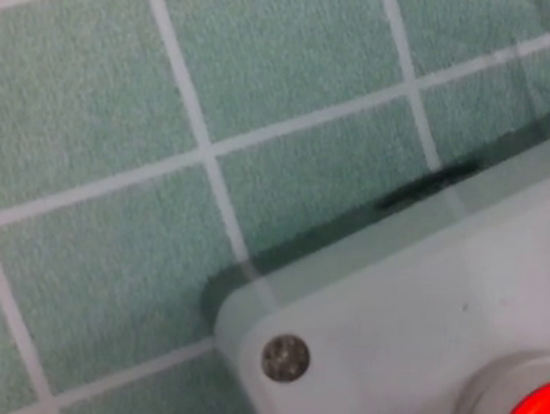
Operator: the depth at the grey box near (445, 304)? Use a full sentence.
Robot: Along the camera's viewing axis, the grey box near (445, 304) is 12.3cm out.
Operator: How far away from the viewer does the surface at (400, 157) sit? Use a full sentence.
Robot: The photo places the surface at (400, 157) at a depth of 18.7cm.
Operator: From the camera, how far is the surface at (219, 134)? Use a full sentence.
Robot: The estimated depth of the surface at (219, 134) from the camera is 18.1cm.
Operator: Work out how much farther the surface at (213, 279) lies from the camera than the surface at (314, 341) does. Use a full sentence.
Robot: From the viewpoint, the surface at (213, 279) is farther than the surface at (314, 341) by approximately 6.2cm.
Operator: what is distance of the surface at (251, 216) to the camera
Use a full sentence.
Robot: From the viewpoint of this photo, the surface at (251, 216) is 18.3cm away.
